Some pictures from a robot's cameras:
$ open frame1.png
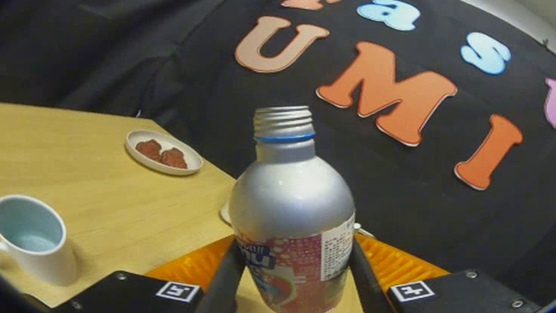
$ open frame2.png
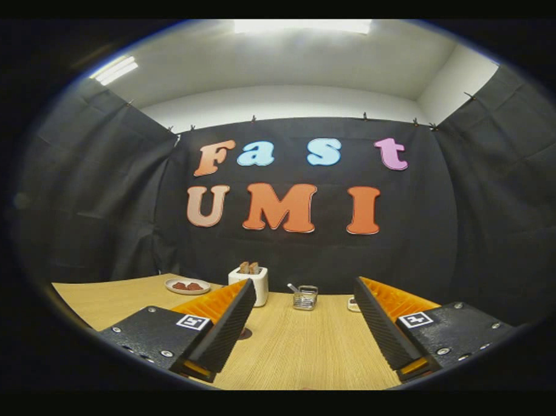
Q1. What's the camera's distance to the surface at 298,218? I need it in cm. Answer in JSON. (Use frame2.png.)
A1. {"result_cm": 95.7}

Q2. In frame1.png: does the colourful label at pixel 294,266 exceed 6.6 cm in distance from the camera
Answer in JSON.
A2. {"result": true}

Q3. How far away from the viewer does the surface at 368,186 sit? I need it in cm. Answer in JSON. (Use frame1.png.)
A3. {"result_cm": 68.8}

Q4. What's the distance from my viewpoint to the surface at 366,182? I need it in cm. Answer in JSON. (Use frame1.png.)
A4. {"result_cm": 68.9}

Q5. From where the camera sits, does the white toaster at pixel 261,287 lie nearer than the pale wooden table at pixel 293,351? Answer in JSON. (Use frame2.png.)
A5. {"result": false}

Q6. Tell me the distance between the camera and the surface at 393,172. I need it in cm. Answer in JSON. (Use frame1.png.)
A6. {"result_cm": 66.1}

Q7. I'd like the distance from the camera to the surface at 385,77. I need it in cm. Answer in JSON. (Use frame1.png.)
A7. {"result_cm": 65.4}

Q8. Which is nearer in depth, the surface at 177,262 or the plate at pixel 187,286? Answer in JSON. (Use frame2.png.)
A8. {"result": "plate at pixel 187,286"}

